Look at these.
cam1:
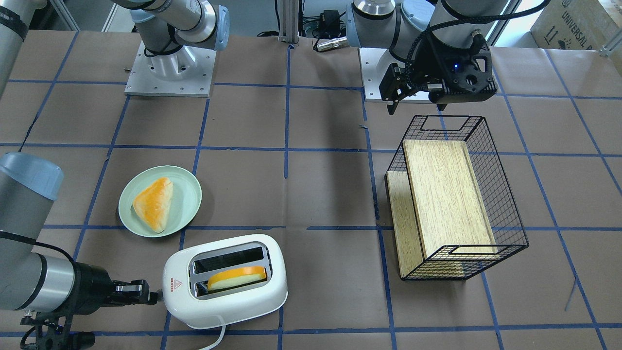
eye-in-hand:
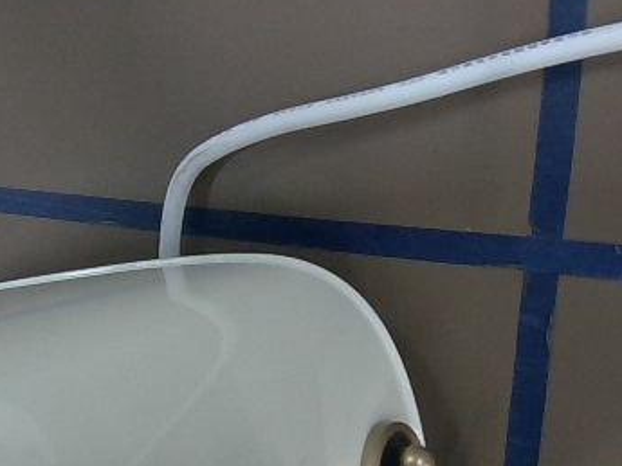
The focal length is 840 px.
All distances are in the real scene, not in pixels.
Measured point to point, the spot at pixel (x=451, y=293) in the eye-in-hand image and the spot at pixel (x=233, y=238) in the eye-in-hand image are 7.5 centimetres apart.
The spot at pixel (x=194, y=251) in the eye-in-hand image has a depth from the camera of 28.3 centimetres.
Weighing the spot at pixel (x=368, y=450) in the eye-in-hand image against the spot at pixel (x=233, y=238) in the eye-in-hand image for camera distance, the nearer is the spot at pixel (x=368, y=450) in the eye-in-hand image.
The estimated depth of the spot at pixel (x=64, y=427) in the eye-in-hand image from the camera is 14.7 centimetres.
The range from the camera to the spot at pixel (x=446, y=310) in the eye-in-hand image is 24.7 centimetres.
